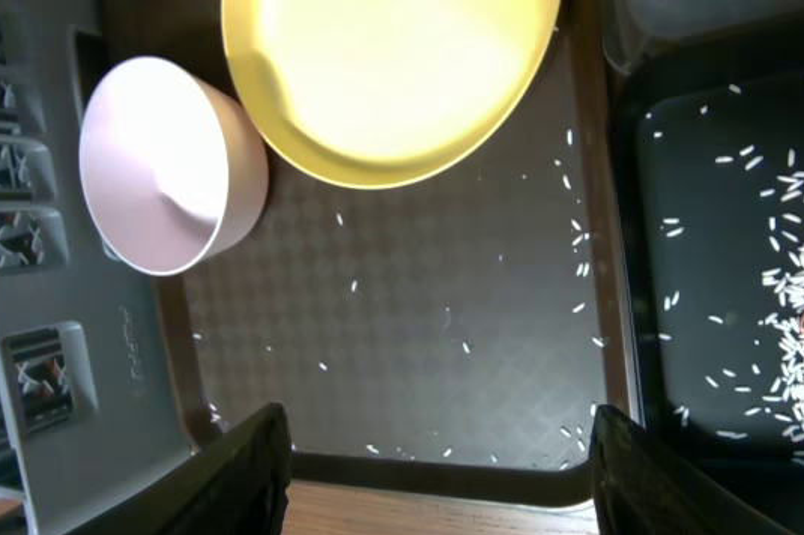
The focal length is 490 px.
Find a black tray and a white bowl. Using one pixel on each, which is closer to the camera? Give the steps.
Black tray: at (707, 263), depth ≈ 21.2 cm
White bowl: at (173, 151), depth ≈ 31.9 cm
Depths: 21.2 < 31.9
Closer to the camera: black tray
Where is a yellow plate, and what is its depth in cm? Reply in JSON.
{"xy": [380, 81], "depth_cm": 25.6}
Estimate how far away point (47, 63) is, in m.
0.291
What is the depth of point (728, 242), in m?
0.208
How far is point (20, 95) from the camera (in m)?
0.280
